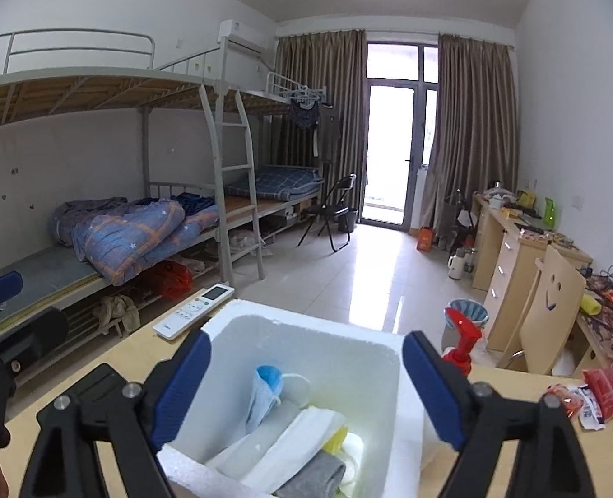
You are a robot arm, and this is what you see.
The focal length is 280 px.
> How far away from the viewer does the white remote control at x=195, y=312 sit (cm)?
46.0
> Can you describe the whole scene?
This looks like a dorm room with metal bunk beds along the left wall and wooden desks along the right. A glass door between long curtains lets in light at the far end. In front, a white box with assorted items inside sits on a light wooden surface, between the two arms of a gripper.
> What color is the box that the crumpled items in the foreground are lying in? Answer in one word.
White
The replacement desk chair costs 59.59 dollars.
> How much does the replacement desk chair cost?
The replacement desk chair costs 59.59 dollars.
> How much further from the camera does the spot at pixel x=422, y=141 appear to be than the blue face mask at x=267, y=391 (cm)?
286.6
